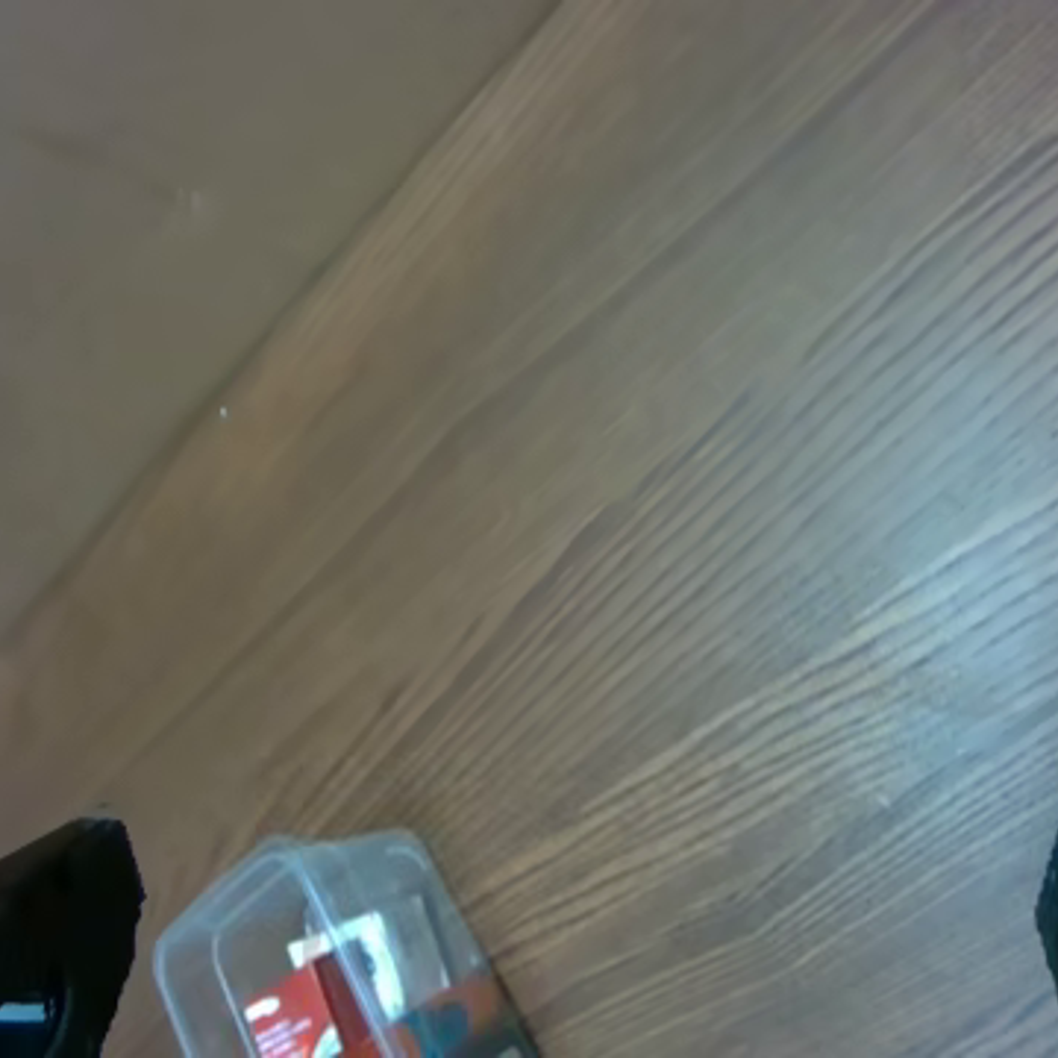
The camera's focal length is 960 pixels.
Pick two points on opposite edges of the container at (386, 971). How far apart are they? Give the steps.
Actual size ≈ 17.1 cm
Edge pixels: (157, 944), (477, 944)
Apparent size = 477 - 157 = 320 px
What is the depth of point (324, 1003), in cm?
49.8
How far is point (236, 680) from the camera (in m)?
0.635
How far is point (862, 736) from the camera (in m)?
0.429
